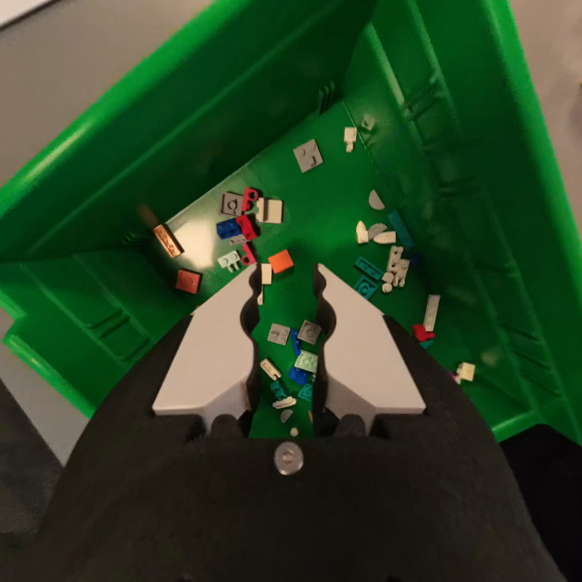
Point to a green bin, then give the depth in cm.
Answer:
[220, 94], 10.0 cm

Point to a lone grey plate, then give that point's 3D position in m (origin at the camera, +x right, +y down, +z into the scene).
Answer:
(308, 155), at (0.012, -0.094, 0.171)

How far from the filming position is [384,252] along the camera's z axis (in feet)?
0.640

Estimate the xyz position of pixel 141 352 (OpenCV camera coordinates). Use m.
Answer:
(-0.089, 0.037, 0.145)

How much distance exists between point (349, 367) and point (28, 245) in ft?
0.479

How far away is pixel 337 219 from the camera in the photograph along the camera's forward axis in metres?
0.187

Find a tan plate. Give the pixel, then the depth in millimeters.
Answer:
(168,241), 183 millimeters

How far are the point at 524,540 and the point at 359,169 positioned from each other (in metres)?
0.188

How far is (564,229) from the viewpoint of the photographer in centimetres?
9.4

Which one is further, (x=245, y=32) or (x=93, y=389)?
(x=93, y=389)

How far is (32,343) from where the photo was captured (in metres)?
0.102

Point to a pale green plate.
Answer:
(306, 361)

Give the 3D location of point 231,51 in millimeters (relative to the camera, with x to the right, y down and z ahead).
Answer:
(-20, -83, 84)

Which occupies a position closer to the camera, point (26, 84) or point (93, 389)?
point (93, 389)

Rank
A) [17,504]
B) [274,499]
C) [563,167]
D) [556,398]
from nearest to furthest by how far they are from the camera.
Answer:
[274,499] < [556,398] < [563,167] < [17,504]

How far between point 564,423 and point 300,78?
26.5cm

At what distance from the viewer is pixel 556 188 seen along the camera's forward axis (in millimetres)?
89

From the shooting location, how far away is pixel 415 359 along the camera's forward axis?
7.7 centimetres

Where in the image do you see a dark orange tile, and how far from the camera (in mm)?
(188,281), 191 mm

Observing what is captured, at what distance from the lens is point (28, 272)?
11.5 cm

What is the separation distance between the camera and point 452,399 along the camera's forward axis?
65 millimetres

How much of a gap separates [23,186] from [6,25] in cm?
16.2
